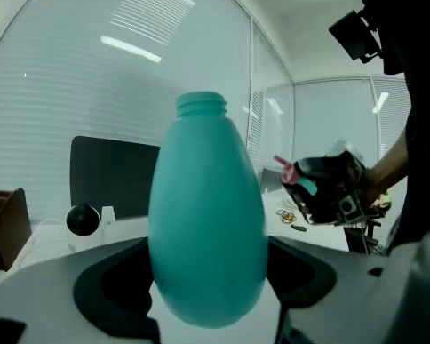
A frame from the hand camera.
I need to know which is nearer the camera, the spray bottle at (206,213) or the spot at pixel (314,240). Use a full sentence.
Comparing the spray bottle at (206,213) with the spot at pixel (314,240), the nearer to the camera is the spray bottle at (206,213).
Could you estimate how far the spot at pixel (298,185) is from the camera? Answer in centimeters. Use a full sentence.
The depth of the spot at pixel (298,185) is 18.3 centimeters.
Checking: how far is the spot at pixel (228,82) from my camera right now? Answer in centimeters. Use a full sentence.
The distance between the lens and the spot at pixel (228,82) is 69.8 centimeters.
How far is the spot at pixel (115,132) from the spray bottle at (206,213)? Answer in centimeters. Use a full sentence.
The segment joining the spot at pixel (115,132) and the spray bottle at (206,213) has a length of 45.2 centimeters.
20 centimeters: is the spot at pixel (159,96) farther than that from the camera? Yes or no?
Yes.
